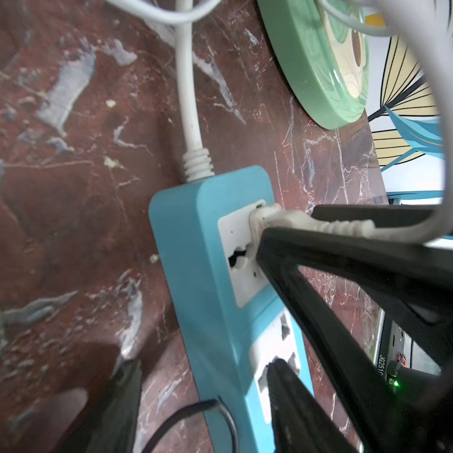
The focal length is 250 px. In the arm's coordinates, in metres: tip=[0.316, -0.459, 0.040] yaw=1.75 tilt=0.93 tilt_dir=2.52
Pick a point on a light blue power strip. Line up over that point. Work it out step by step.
Light blue power strip: at (222, 327)
Going straight down, the gripper lands at: (169, 354)
Error right in the image ≈ 0.004 m
Error up in the image ≈ 0.015 m
Image right, in the arm's axes = (cos(yaw), sin(yaw)) = (cos(1.75), sin(1.75)) = (-0.178, 0.984)
Image up, in the arm's axes = (-sin(yaw), cos(yaw)) = (-0.984, -0.178)
Move = error right × image right + error up × image up = 0.004 × (-0.178, 0.984) + 0.015 × (-0.984, -0.178) = (-0.015, 0.001) m
Target = tip + move = (0.316, -0.459) + (-0.015, 0.001) = (0.301, -0.458) m
Distance to move = √((-0.015)² + 0.001²) = 0.015 m
Already lined up (within 0.02 m)? 0.015 < 0.02, so yes
